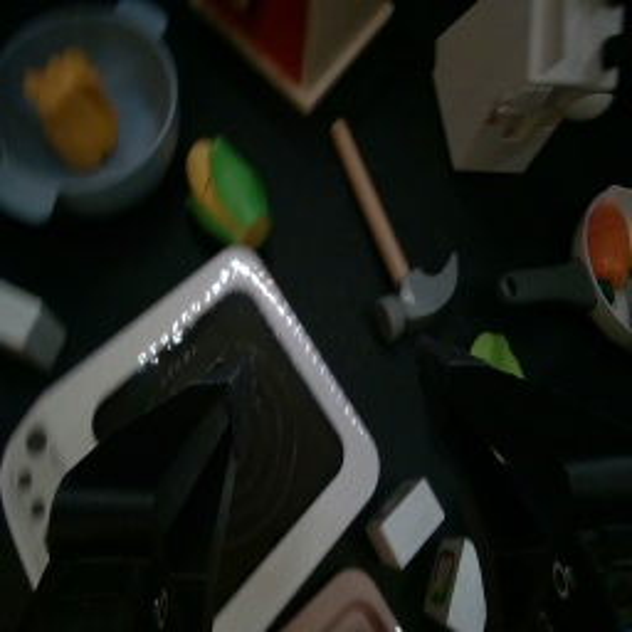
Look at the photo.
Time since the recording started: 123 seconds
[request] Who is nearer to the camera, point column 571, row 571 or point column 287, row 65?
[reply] point column 571, row 571
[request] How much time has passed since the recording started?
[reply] 123 seconds
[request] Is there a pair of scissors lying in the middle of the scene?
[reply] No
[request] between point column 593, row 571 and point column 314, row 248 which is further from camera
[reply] point column 314, row 248
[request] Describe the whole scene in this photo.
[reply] A dimly lit, dark surface is scattered with what look like toys, including a claw hammer with a wooden handle, an ear of corn, and a blue-grey pot with something yellow-orange in it. A white-framed panel with a dark center lies at the lower left, and a pan holding an orange item is at the right edge. Dark gripper fingers reach in from the bottom, near a few pale blocks.
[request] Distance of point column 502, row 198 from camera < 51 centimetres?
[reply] Yes
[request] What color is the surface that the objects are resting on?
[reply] Black or very dark
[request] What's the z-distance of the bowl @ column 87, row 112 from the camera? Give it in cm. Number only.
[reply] 27.0
